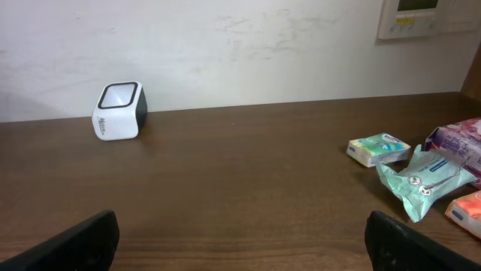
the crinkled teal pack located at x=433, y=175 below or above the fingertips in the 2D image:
above
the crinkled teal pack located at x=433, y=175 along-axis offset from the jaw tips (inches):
7.0
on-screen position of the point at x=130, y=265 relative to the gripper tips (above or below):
below
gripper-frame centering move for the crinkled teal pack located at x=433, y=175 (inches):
right: 9.4 and down: 3.8
